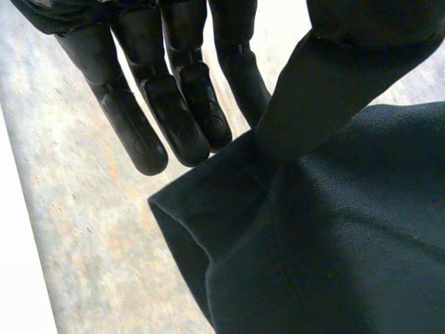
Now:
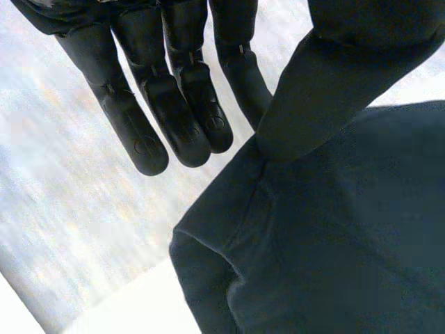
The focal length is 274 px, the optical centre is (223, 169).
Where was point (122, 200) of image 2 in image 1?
[183, 323]
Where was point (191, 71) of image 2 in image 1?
moved
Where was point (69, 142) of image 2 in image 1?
[152, 263]
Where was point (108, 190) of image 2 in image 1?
[174, 312]
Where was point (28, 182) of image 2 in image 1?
[111, 292]
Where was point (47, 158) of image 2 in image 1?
[131, 273]
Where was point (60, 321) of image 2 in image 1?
out of view
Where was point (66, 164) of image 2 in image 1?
[145, 282]
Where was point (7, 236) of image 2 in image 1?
out of view
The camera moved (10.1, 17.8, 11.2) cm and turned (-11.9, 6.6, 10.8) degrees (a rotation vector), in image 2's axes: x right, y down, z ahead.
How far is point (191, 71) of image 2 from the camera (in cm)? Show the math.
Same point in image 1: it moved, so can't triangulate
Depth ≈ 13.6 cm
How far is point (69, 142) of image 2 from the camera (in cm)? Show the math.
Same point in image 1: (152, 263)
Lens distortion: small
Without the rotation = (152, 263) rotated by (11.9, -6.6, -10.8) degrees = (136, 219)
Parallax in y = 219 − 142 = 77 px
Pixels from centre = 219 − 169 = 50 px
Depth = (focal length × move down − pixels from centre × move ahead) / parallax = (274 × 17.8 − 50 × 11.2) / 77 = (4877.2 − 560) / 77 = 4317.2 / 77 = 56.1 cm
